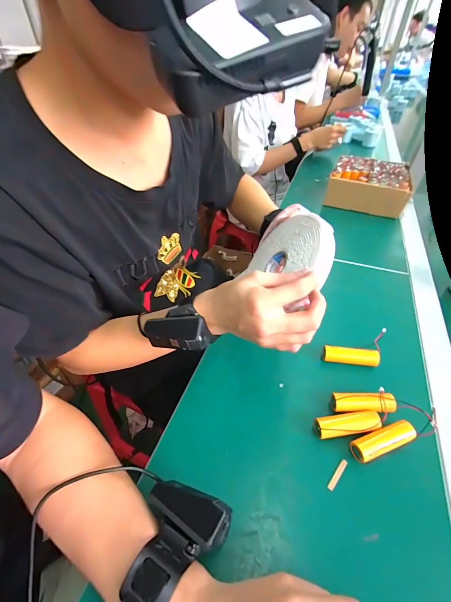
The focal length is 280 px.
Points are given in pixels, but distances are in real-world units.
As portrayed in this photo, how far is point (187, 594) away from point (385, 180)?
818 mm

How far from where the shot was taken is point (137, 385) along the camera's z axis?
499mm

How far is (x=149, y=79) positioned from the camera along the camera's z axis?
0.218 metres

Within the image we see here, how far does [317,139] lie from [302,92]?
61.9cm

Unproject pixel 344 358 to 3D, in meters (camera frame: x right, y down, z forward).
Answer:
(0.166, 0.080, 0.386)

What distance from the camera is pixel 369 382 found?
38.1 cm

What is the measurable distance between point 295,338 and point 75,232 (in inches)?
10.33

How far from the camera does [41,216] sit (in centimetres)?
27.8

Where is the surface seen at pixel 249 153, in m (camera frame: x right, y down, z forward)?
(0.084, -0.527, 0.993)

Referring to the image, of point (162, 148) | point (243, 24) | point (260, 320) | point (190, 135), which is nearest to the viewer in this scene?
point (243, 24)

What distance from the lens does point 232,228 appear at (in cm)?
133.5

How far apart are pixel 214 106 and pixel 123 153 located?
189mm

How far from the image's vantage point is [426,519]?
287mm

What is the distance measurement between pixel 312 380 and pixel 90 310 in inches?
11.98

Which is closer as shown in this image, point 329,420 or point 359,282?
point 329,420

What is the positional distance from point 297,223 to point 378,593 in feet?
1.237

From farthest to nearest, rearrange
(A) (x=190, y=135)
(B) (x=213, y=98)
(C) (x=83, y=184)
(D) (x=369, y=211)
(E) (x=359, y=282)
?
(D) (x=369, y=211)
(E) (x=359, y=282)
(A) (x=190, y=135)
(C) (x=83, y=184)
(B) (x=213, y=98)

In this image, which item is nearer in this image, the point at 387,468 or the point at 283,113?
the point at 387,468

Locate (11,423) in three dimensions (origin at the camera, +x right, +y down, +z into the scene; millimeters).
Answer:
(-189, 108, 246)

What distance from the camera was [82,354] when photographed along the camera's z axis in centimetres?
35.4

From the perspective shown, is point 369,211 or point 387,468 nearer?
point 387,468

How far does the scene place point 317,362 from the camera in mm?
393

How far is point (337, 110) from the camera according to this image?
1.457m
